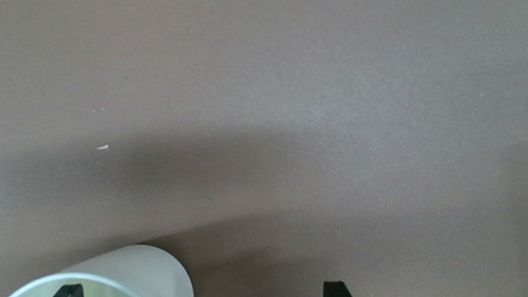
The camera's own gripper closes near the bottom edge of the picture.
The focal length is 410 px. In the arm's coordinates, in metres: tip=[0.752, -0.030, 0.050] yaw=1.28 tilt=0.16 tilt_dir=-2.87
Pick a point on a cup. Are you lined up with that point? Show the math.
Cup: pixel (138, 290)
Where the gripper would land: (219, 254)
Offset right in the image ≈ -0.022 m
Offset up in the image ≈ 0.004 m
Image right, in the arm's axes = (cos(yaw), sin(yaw)) = (cos(1.28), sin(1.28)) = (0.287, 0.958)
Image up, in the arm's axes = (-sin(yaw), cos(yaw)) = (-0.958, 0.287)
Move = offset right × image right + offset up × image up = -0.022 × (0.287, 0.958) + 0.004 × (-0.958, 0.287) = (-0.010, -0.020) m
New position = tip + move = (0.752, -0.030) + (-0.010, -0.020) = (0.742, -0.050) m
Distance to move = √((-0.010)² + (-0.020)²) = 0.022 m
Lined up (within 0.02 m)? 0.022 ≥ 0.02, so no
